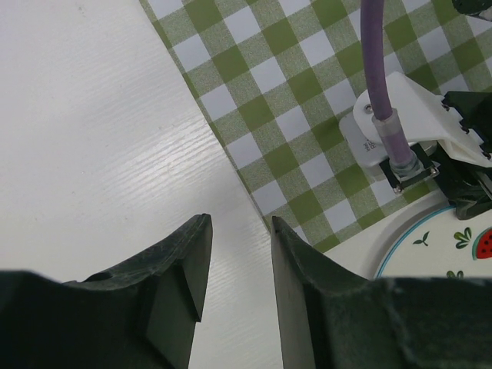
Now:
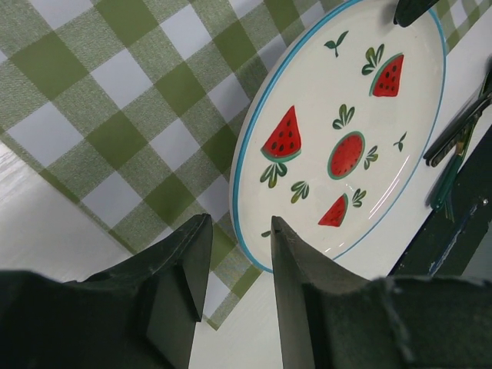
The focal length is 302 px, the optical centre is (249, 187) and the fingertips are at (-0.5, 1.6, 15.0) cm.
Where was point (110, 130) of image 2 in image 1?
[253, 105]
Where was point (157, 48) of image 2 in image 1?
[293, 57]
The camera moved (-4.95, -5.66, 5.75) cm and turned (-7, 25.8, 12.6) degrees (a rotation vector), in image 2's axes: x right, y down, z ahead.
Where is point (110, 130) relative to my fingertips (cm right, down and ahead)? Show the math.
Match in image 1: (253, 105)
Lens distortion: small
Without the rotation = (253, 105) rotated by (7, -25.8, -12.6) degrees = (79, 69)
Parallax in y = 69 − 130 = -61 px
Pixels from centre = 69 − 187 = -118 px
Depth = (focal length × move down − pixels from centre × move ahead) ÷ parallax = (302 × (-5.66) − (-118) × 5.75) ÷ (-61) = (-1709.32 − (-678.5)) ÷ (-61) = -1030.82 ÷ (-61) = 16.9 cm
Right of the camera = (x − centre x) × depth ÷ focal length = (110 − 249) × 16.9 ÷ 302 = -7.8 cm
Down from the camera = (y − centre y) × depth ÷ focal length = (130 − 187) × 16.9 ÷ 302 = -3.2 cm
Offset = (right, down, depth) − fingertips = (-7.8, -3.2, 16.9) − (-0.5, 1.6, 15.0) = (-7.3, -4.8, 1.9) cm
Is that point where the fingertips would close? no
